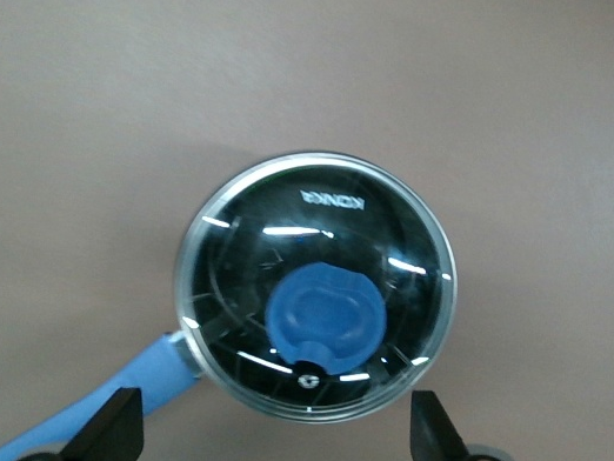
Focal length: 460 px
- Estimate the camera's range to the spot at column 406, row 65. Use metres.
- 0.355 metres
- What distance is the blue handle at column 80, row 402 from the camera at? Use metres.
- 0.280 metres
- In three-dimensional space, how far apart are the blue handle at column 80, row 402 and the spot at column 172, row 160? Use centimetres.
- 17.8 centimetres
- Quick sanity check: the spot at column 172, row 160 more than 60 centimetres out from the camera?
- No
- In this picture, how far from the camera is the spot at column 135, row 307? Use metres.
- 0.363 metres
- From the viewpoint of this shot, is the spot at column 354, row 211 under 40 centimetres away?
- Yes
